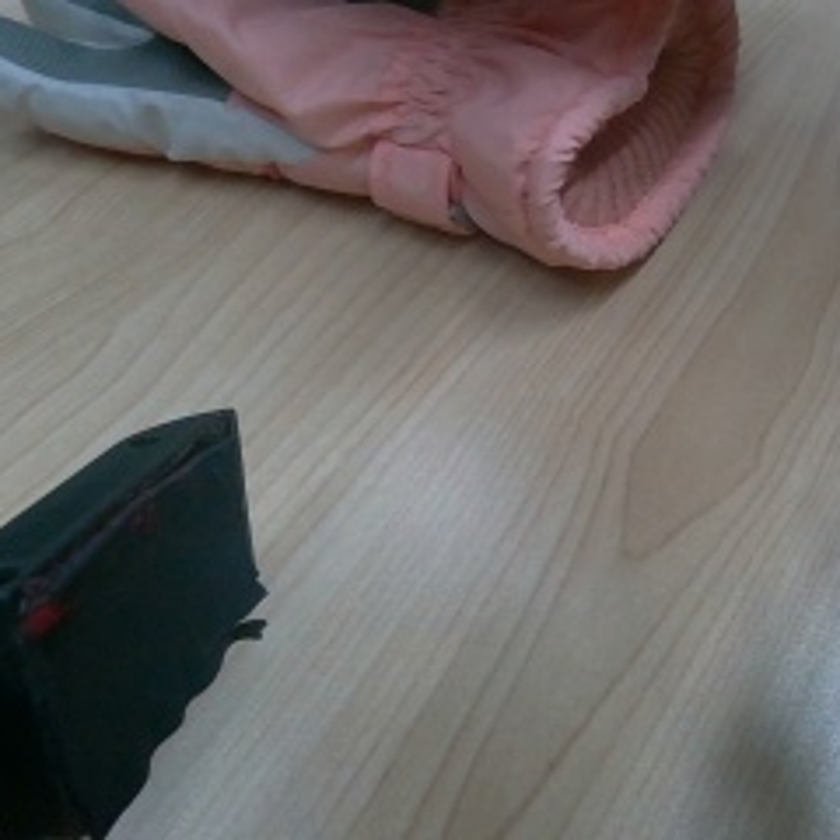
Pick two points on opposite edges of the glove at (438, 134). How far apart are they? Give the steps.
Physical size ~ 17.8 cm
Edge pixels: (64, 134), (719, 134)
Size in the image = 719 - 64 = 655 px
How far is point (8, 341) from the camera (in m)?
0.18
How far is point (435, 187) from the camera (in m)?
0.17
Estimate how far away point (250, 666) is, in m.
0.13
